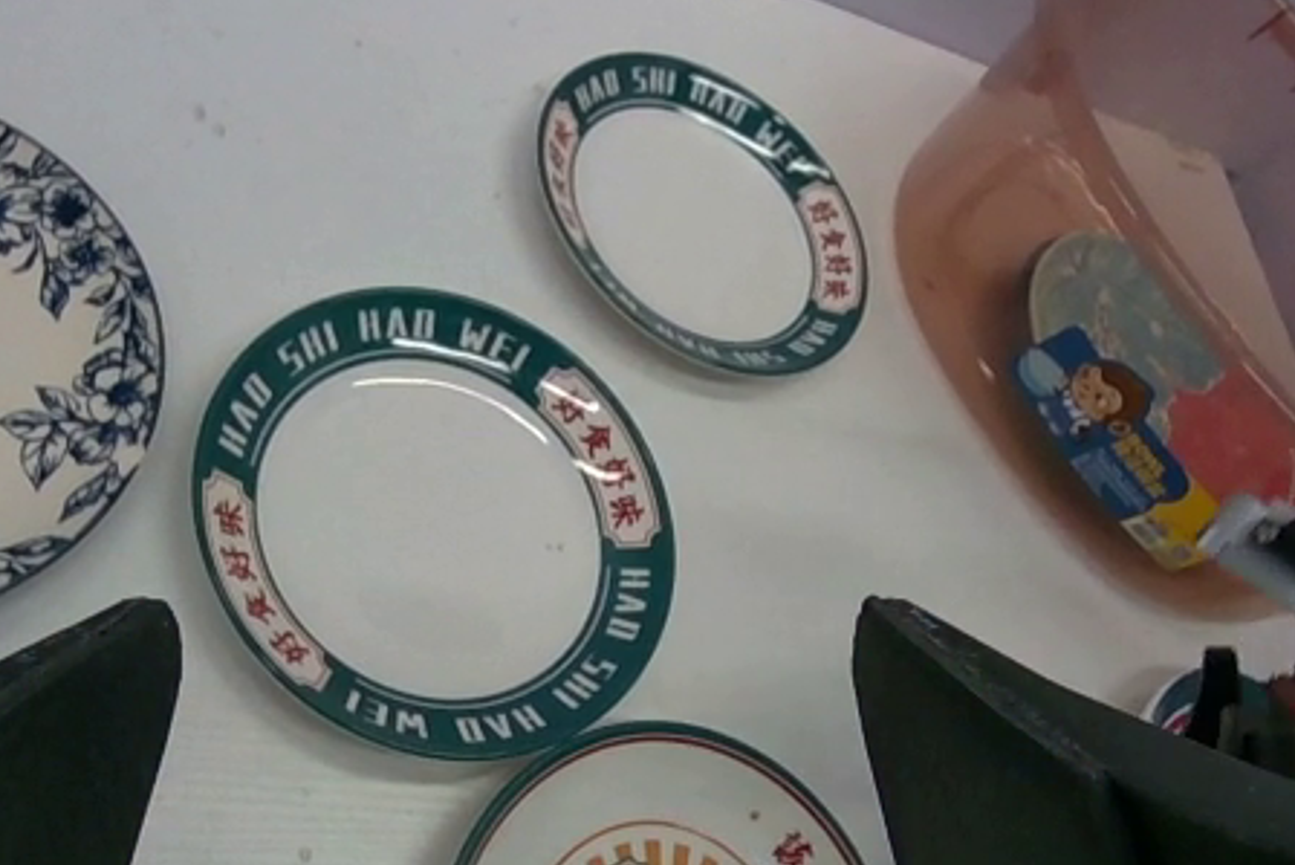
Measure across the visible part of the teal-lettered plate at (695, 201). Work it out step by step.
Real size ≈ 19.6 cm
Edge pixels: (567, 78), (836, 348)
Apparent size = √((836 − 567)² + (348 − 78)²) = 381 px
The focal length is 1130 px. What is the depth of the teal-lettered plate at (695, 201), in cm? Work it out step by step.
Distance = focal length × real size / apparent size = 1130 × 19.6 / 381 = 58.1 cm
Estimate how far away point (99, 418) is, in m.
0.405
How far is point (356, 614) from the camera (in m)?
0.422
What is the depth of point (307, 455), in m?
0.440
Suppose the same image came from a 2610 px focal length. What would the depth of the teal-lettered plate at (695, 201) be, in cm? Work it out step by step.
Distance = focal length × real size / apparent size = 2610 × 19.6 / 381 = 134.3 cm
